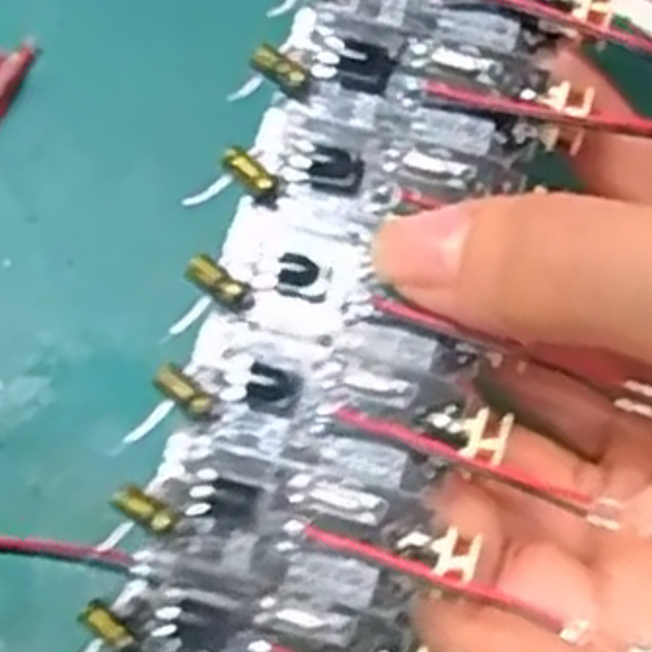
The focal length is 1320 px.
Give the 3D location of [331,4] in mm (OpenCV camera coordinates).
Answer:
(1, -46, 189)

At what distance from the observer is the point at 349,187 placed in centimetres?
18.4

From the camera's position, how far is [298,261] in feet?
0.60

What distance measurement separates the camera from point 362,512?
6.87 inches

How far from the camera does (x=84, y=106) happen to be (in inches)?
9.47

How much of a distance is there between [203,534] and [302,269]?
0.125 feet

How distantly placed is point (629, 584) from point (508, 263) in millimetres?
45

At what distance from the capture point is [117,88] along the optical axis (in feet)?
0.79

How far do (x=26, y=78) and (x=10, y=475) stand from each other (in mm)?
73

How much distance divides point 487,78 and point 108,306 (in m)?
0.08

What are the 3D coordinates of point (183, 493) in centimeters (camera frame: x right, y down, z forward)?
(-1.9, 2.2, 17.6)

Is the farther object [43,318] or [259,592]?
[43,318]

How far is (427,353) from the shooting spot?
0.582ft

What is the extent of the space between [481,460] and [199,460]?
3.8cm

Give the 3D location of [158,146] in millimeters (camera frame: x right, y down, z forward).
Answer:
(-30, -32, 238)

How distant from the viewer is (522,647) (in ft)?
0.57

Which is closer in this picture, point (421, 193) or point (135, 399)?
point (421, 193)

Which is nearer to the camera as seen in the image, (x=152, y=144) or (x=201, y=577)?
(x=201, y=577)

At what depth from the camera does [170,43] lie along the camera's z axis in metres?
0.24

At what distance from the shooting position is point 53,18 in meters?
0.25

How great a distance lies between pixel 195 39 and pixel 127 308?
5.1 cm
